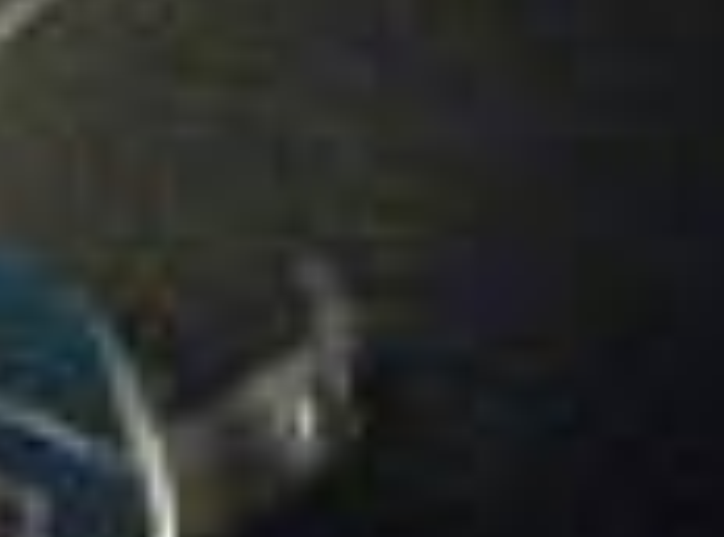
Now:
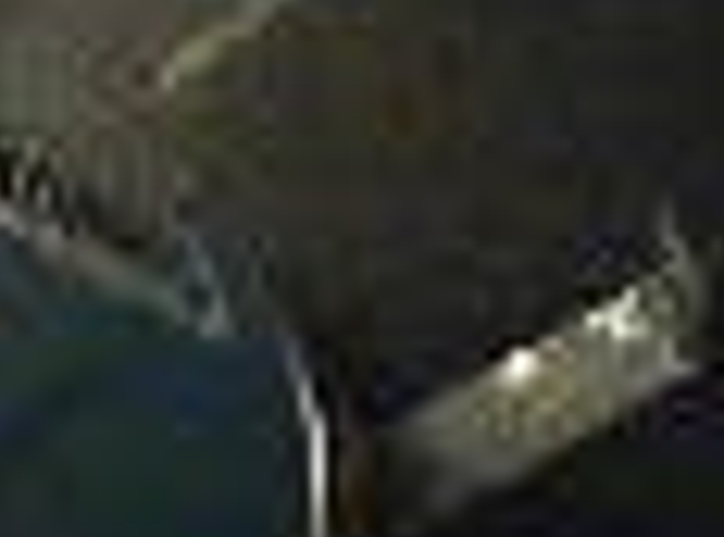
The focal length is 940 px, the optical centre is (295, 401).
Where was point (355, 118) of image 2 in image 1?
[131, 131]
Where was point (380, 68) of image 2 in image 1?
[162, 74]
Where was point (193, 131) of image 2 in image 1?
out of view
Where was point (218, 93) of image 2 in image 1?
out of view
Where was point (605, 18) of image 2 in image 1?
[398, 18]
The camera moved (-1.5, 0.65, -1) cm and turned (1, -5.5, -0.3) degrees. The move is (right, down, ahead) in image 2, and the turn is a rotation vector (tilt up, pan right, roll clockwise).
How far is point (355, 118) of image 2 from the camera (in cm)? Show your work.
In image 1: (131, 131)
Lens distortion: small
Corrected for the turn = (131, 131) rotated by (-1, 5.5, 0.3) degrees = (225, 151)
Parallax in x = 225 - 355 = -130 px
Pixels from centre = 225 - 295 = -70 px
Depth = (focal length × move right - pixels from centre × move ahead) / parallax = (940 × (-1.5) - (-70) × (-1)) / (-130) = (-1410 - 70) / (-130) = -1480 / (-130) = 11.4 cm
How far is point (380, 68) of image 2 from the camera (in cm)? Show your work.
In image 1: (162, 74)
Lens distortion: too large to triangulate
Depth by eye ≈ 11.1 cm
